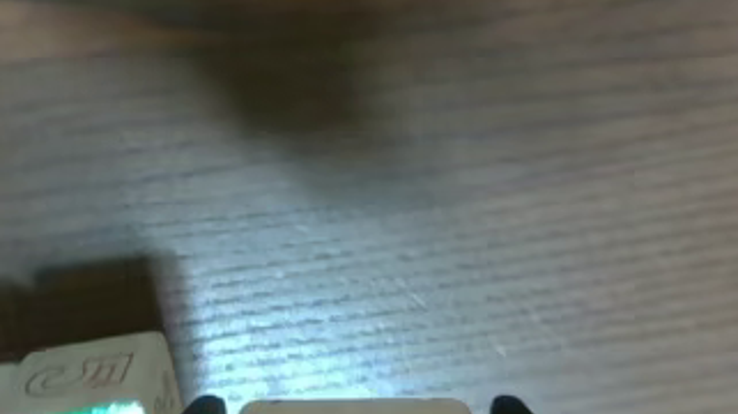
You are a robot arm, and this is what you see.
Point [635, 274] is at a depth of 16.7 cm.
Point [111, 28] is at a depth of 14.1 cm.
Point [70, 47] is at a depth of 14.1 cm.
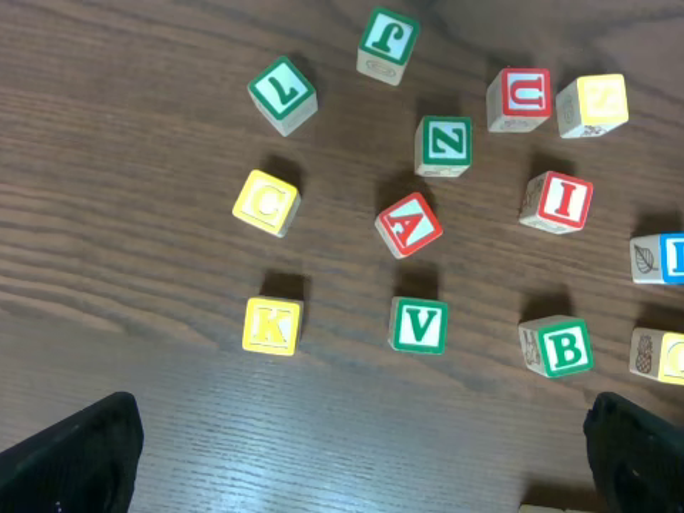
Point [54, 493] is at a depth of 7.2 cm.
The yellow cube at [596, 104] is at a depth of 27.4 cm.
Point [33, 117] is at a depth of 30.3 cm.
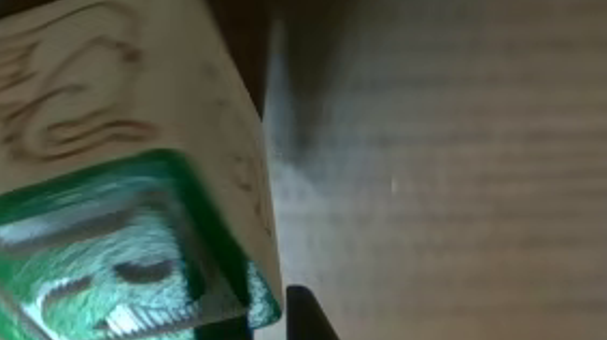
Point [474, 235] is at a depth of 12.3 cm.
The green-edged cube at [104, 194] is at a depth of 6.6 cm.
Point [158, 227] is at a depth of 6.9 cm.
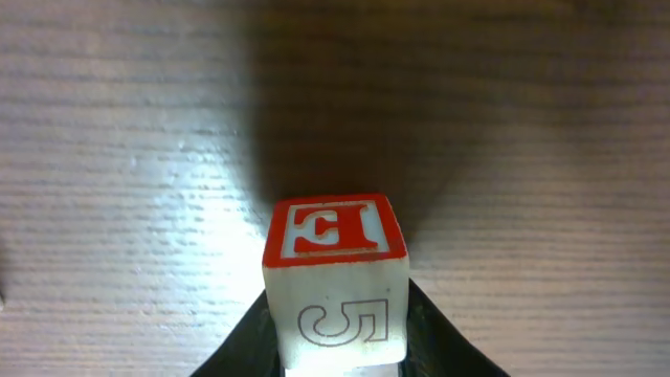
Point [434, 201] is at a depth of 9.6 cm.
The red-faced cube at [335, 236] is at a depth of 7.8 cm.
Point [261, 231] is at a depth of 9.8 cm.
